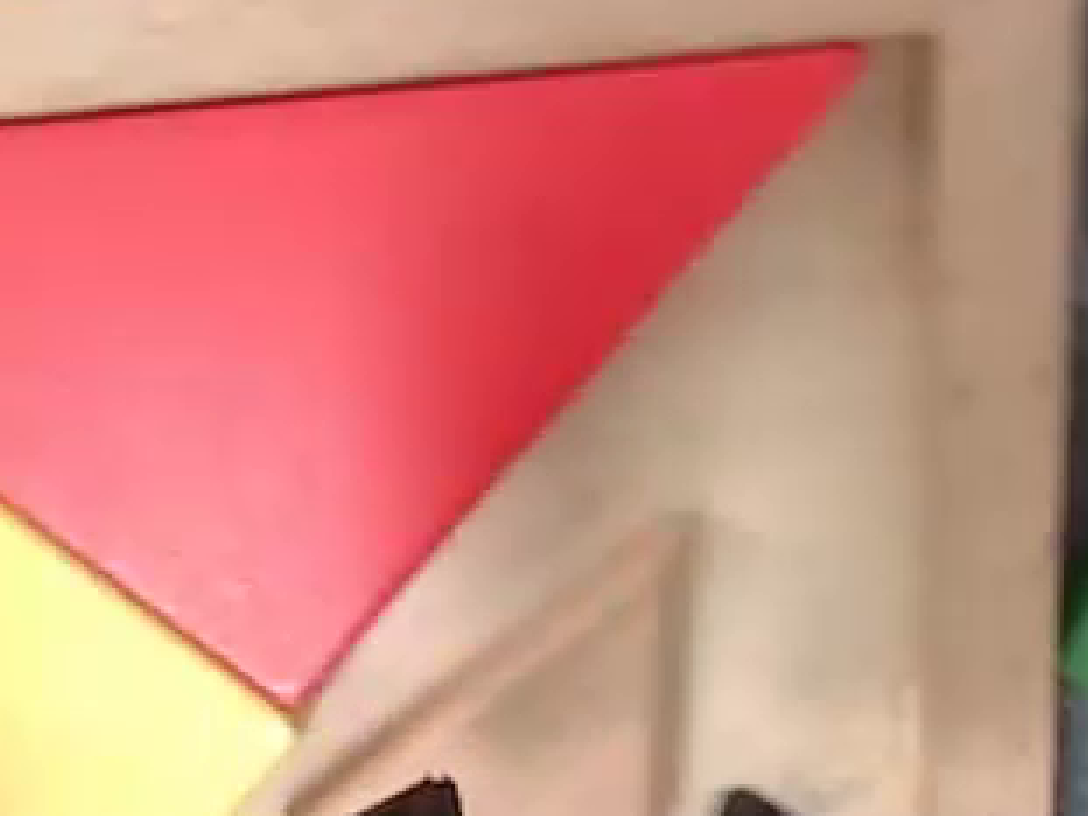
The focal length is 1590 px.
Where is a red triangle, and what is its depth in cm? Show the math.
Location: (239, 344)
Edge pixels: (222, 103), (278, 699)
Size in the image = √((278 - 222)² + (699 - 103)²) = 599 px
Physical size ≈ 4.9 cm
Distance from the camera = focal length · physical size / size in the image = 1590 · 4.9 / 599 = 13.0 cm
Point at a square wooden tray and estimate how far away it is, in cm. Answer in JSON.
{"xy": [907, 246], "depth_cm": 12.4}
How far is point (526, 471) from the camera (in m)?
0.136
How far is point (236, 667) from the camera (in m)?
0.137
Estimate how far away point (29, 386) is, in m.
0.129
